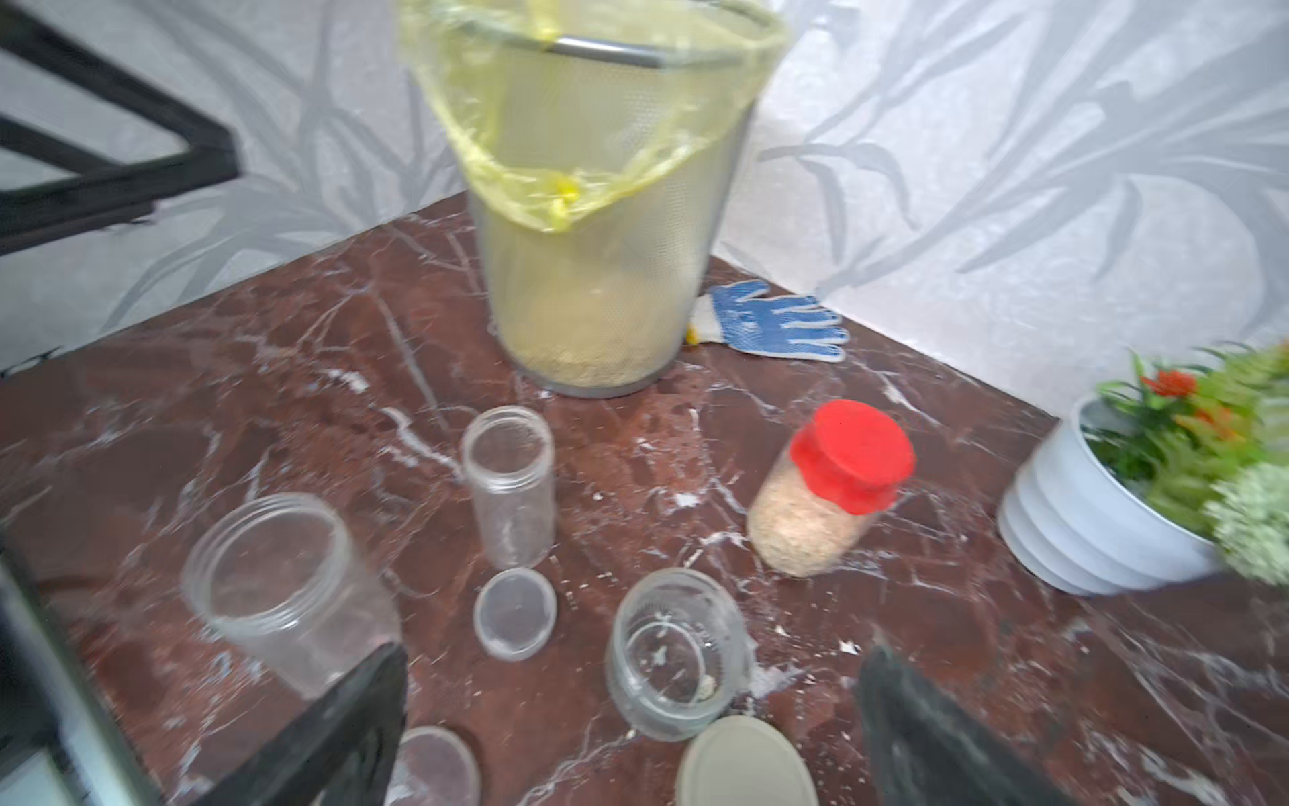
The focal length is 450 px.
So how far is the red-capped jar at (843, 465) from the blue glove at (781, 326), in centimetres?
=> Just about 33 cm.
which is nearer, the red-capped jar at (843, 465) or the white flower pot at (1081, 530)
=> The red-capped jar sits closer.
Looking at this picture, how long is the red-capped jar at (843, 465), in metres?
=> I make the red-capped jar at (843, 465) about 0.13 m.
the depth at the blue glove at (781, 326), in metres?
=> About 0.57 m from the camera.
